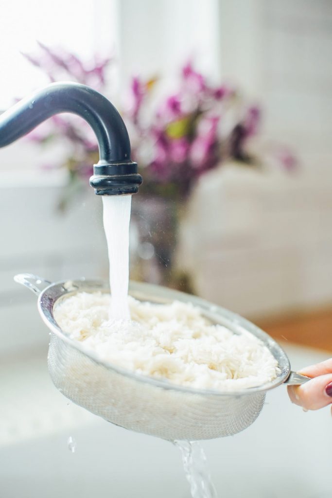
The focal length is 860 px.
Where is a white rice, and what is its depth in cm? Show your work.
Pixel: (167, 343)
Opposite edges: (54, 311), (275, 371)
Span in the image = √((275 − 54)² + (371 − 311)²) = 229 px
True span ≈ 15.9 cm
Distance = focal length × true span ÷ span in the image = 860 × 15.9 ÷ 229 = 59.7 cm
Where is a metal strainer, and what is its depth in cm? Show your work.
Pixel: (148, 391)
Opposite edges: (15, 277), (260, 411)
Span in the image = √((260 − 15)² + (411 − 277)²) = 279 px
True span ≈ 18.9 cm
Distance = focal length × true span ÷ span in the image = 860 × 18.9 ÷ 279 = 58.3 cm
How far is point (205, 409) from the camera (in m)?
0.567
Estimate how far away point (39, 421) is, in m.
0.803
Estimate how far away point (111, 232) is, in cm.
58.8
